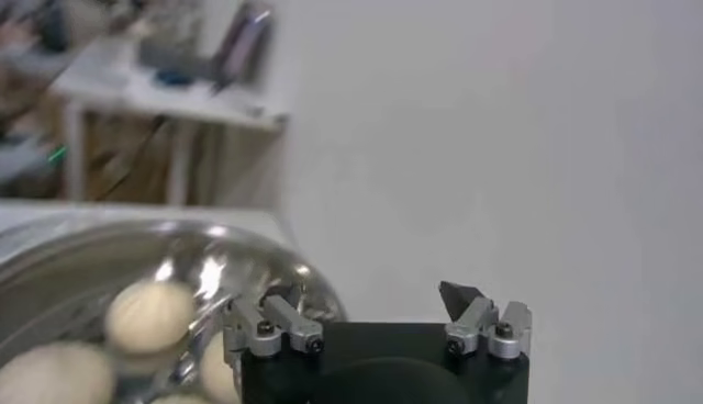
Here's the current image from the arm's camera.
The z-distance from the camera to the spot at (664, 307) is 26 cm.
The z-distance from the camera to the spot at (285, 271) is 40 cm.
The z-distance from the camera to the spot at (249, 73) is 112 cm.
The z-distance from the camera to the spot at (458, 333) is 15 cm.
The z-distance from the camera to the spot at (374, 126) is 59 cm.
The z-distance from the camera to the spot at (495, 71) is 39 cm.
